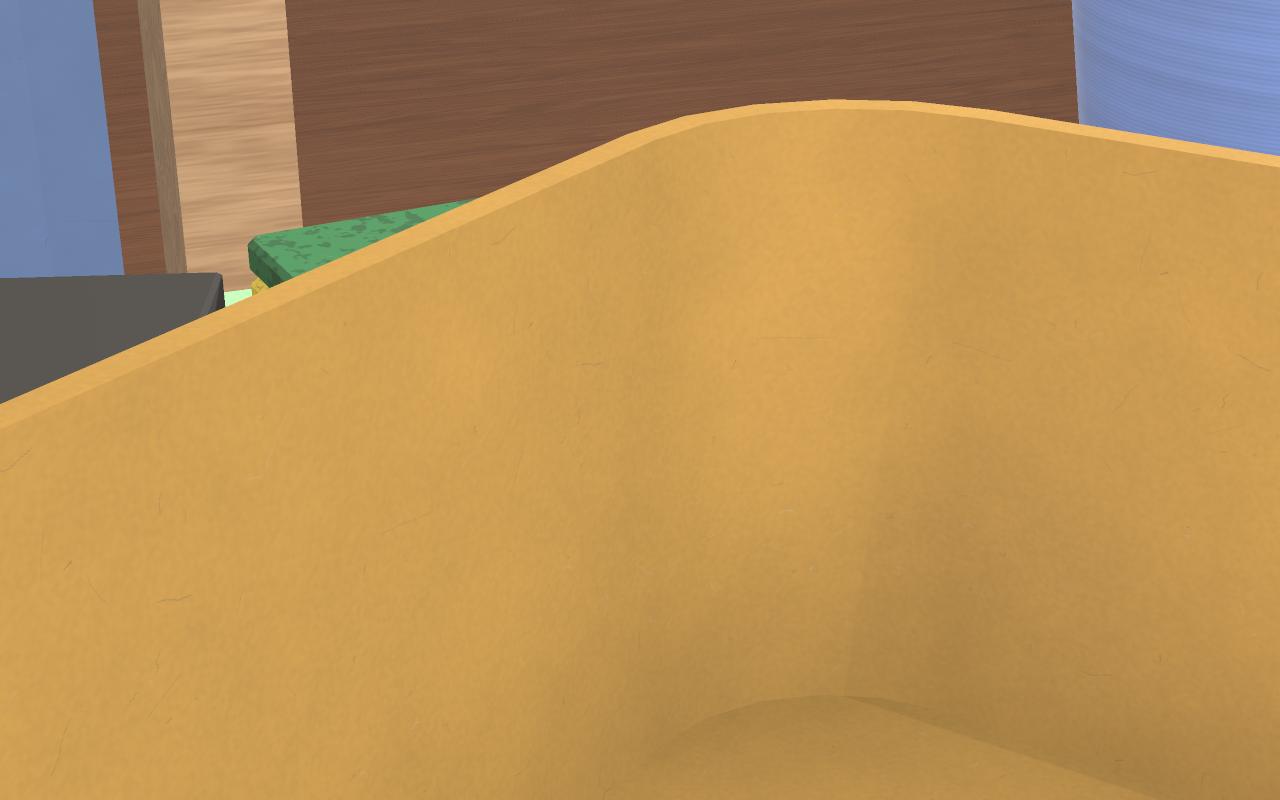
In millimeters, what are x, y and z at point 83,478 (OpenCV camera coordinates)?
(-45, 6, 173)

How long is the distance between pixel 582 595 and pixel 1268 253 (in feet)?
0.274

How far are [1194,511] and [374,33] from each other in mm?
3924

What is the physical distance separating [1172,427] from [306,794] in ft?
0.340

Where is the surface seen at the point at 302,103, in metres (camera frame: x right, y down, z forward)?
(-0.572, -0.503, 3.616)

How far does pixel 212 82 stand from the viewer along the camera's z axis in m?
1.536

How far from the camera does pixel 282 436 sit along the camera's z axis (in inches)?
7.58

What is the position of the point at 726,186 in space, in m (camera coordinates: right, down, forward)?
(0.010, -0.024, 0.243)

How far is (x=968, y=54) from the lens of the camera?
386.3 cm

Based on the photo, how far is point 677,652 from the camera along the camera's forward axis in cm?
26.2

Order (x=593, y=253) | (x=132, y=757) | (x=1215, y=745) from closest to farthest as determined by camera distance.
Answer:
(x=132, y=757) < (x=593, y=253) < (x=1215, y=745)

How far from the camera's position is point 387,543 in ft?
0.686

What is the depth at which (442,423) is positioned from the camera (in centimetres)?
21.2

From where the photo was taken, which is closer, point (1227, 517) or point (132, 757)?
point (132, 757)

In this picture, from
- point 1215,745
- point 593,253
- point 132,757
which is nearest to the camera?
point 132,757

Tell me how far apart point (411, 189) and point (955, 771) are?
2966 millimetres

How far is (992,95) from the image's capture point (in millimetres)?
3612

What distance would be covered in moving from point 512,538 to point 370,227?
0.144 metres

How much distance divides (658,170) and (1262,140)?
79mm

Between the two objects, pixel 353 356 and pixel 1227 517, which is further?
pixel 1227 517

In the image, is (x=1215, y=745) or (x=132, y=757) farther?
(x=1215, y=745)

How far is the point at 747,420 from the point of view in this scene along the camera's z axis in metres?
0.257

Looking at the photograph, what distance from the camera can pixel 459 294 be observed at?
210mm
